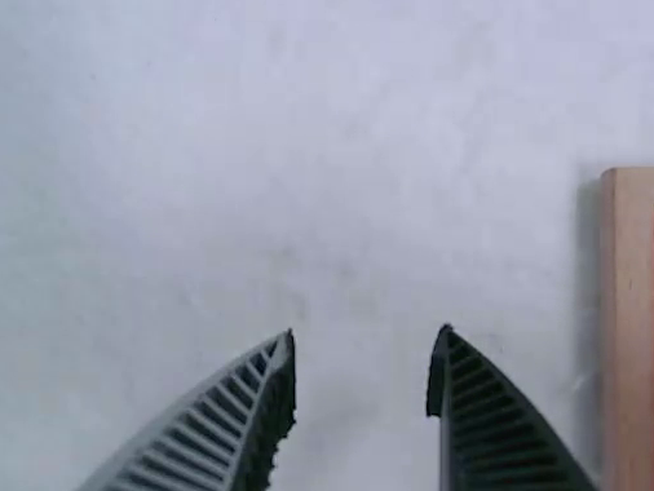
### What distance separates pixel (613, 277) from the camera? A rough figure will do. Tell me briefly.
The picture puts pixel (613, 277) at a depth of 145 millimetres.

### What distance separates pixel (366, 207) from the camera? A rough figure will do. Tell me briefly.
The picture puts pixel (366, 207) at a depth of 154 millimetres.

### What distance separates pixel (141, 84) from the camera? A rough figure will do. Tell me briefly.
The picture puts pixel (141, 84) at a depth of 157 millimetres.

### What distance separates pixel (296, 94) from the camera? A rough figure will do. Tell me briefly.
The picture puts pixel (296, 94) at a depth of 155 millimetres.

### What distance separates pixel (542, 315) from the camera? A rough figure will do. Tell me briefly.
The picture puts pixel (542, 315) at a depth of 152 millimetres.

